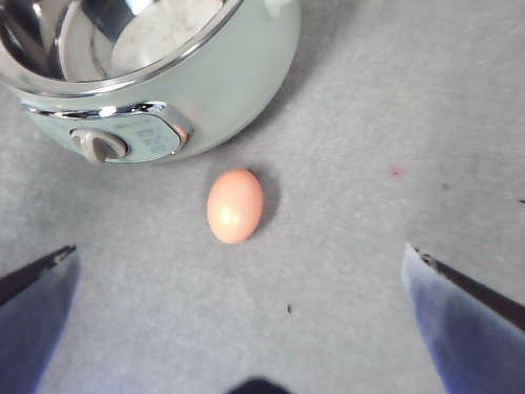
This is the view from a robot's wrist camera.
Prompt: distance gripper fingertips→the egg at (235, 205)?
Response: About 9 inches

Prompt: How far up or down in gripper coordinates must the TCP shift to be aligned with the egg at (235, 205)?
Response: Down: 3 inches

